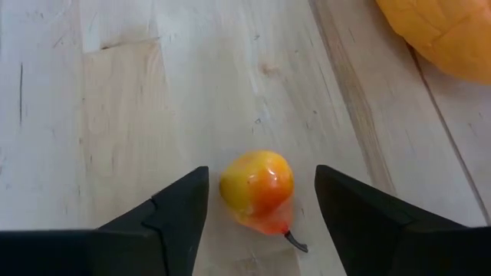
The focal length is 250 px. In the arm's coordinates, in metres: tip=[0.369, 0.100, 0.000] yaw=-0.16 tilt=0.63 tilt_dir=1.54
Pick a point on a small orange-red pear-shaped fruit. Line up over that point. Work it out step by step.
Small orange-red pear-shaped fruit: pixel (257, 188)
Going straight down, the gripper lands at: (268, 178)
Offset right in the picture ≈ -0.004 m
Offset up in the picture ≈ -0.005 m
Picture right, in the arm's axes = (cos(yaw), sin(yaw)) = (cos(-0.16), sin(-0.16)) = (0.987, -0.159)
Picture up, in the arm's axes = (-sin(yaw), cos(yaw)) = (0.159, 0.987)
Move = offset right × picture right + offset up × picture up = -0.004 × (0.987, -0.159) + (-0.005) × (0.159, 0.987) = (-0.005, -0.004) m
New position = tip + move = (0.369, 0.100) + (-0.005, -0.004) = (0.364, 0.096) m
Distance to move = √((-0.005)² + (-0.004)²) = 0.006 m
Already lined up (within 0.02 m)? 0.006 < 0.02, so yes
